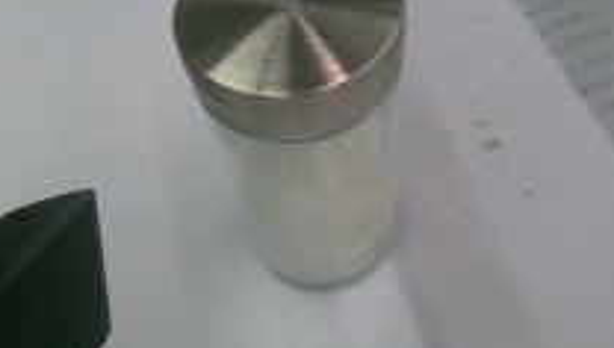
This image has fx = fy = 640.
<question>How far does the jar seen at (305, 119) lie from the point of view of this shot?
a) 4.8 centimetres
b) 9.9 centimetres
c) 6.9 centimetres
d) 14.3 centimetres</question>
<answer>d</answer>
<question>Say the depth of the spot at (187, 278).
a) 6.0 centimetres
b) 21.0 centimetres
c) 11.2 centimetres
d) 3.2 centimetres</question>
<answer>b</answer>
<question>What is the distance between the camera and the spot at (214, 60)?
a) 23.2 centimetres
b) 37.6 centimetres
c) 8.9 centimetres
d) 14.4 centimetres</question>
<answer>d</answer>
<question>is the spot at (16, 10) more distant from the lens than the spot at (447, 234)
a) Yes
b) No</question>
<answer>a</answer>
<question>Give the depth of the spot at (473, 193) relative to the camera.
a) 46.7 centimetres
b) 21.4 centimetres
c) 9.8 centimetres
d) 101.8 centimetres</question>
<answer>b</answer>
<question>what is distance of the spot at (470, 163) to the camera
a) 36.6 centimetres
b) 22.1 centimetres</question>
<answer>b</answer>
